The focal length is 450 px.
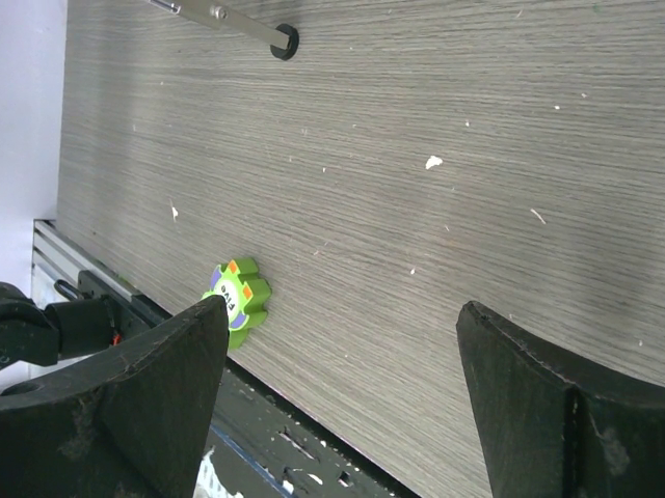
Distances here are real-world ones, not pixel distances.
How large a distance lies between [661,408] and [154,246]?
0.469m

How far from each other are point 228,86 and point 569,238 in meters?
0.288

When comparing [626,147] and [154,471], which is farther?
[626,147]

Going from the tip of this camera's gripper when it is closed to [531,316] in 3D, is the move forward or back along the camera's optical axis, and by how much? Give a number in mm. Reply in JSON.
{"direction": "forward", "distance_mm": 65}

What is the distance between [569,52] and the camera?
0.198 meters

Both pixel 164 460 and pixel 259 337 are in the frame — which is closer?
pixel 164 460

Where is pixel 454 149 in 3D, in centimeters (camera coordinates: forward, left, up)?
(23.9, -6.6, 5.3)

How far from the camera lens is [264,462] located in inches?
14.05

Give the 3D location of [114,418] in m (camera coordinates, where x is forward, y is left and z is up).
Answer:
(0.078, 0.037, -0.029)

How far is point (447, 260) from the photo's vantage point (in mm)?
244

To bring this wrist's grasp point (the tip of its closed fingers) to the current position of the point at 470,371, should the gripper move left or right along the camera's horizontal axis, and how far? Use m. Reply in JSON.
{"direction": "right", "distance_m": 0.038}

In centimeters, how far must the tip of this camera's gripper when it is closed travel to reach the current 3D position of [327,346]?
16.5

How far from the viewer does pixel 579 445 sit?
0.228ft

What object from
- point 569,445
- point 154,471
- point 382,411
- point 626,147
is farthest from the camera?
point 382,411

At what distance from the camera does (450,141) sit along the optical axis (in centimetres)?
24.0

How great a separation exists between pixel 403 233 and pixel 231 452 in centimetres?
25.2

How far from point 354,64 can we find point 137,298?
349mm

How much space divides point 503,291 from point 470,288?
0.018m

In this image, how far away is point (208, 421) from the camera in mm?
129

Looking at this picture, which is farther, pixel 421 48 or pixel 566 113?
pixel 421 48

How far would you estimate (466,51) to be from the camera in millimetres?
232

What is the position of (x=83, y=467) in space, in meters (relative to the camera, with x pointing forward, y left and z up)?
(0.069, 0.038, -0.033)

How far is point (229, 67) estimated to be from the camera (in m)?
0.370

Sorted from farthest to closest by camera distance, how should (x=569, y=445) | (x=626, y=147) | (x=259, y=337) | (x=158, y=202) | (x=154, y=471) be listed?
(x=158, y=202) → (x=259, y=337) → (x=626, y=147) → (x=154, y=471) → (x=569, y=445)

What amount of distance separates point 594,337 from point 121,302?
471mm

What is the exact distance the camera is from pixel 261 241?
13.79 inches

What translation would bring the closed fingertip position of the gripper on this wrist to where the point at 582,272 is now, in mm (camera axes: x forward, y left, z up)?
(49, -110, 9)
